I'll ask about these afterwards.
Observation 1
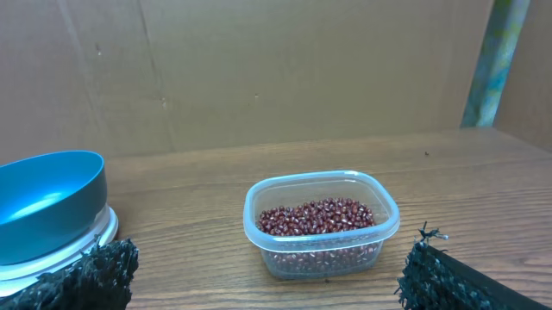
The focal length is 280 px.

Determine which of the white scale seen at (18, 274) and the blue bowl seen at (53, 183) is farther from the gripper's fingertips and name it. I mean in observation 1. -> the blue bowl
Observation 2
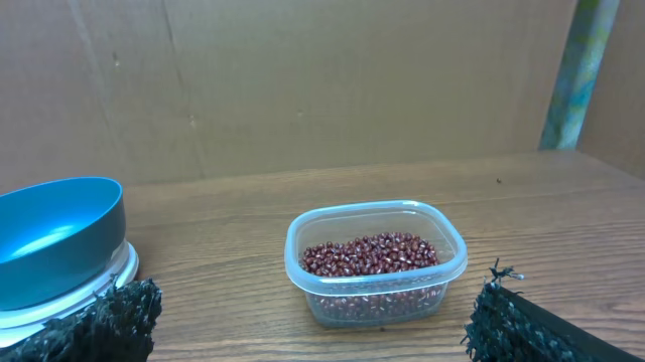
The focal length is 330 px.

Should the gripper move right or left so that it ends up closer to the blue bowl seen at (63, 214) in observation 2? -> left
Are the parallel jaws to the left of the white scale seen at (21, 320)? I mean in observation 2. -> no
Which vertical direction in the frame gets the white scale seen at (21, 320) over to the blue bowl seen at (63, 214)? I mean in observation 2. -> up
